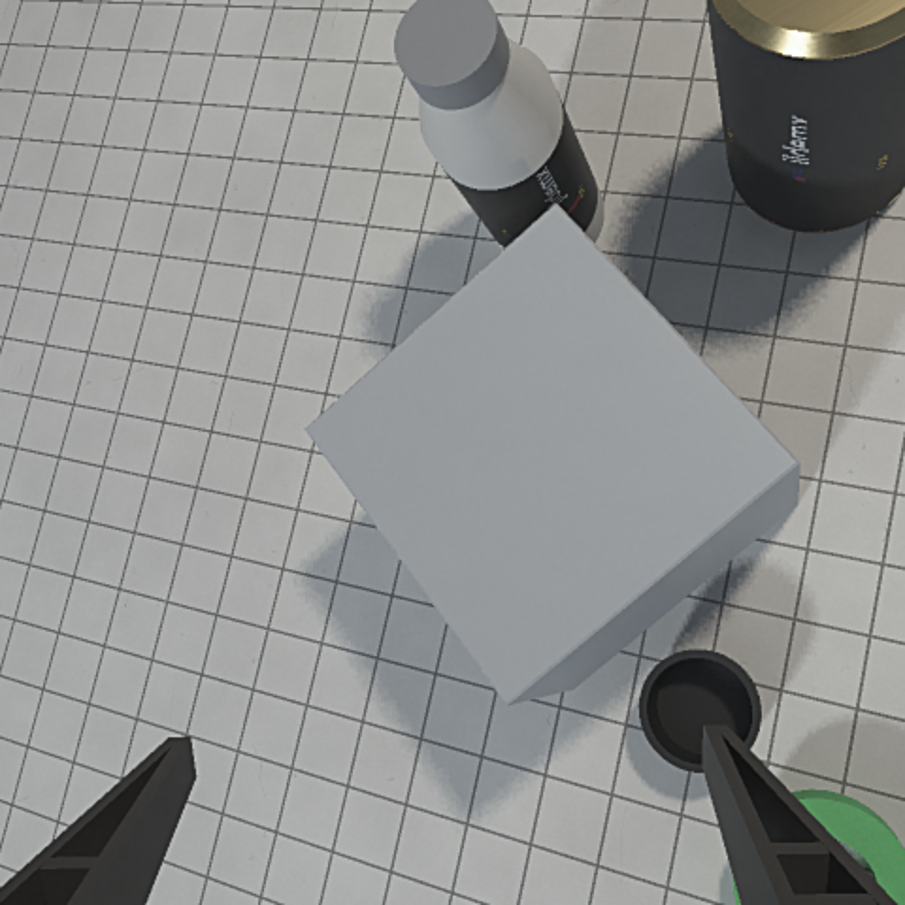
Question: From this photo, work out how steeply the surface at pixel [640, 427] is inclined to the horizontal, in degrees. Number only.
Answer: 0

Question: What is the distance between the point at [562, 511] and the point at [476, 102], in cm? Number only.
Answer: 12

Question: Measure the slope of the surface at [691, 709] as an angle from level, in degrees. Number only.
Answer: 0

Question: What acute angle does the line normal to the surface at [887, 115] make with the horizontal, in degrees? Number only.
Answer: 0

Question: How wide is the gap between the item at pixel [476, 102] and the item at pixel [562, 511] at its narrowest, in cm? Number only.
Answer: 2

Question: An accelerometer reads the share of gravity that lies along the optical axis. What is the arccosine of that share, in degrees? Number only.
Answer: 22

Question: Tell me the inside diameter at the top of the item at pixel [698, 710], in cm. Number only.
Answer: 3

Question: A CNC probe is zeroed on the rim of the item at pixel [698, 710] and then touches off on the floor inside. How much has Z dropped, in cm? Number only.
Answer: 2

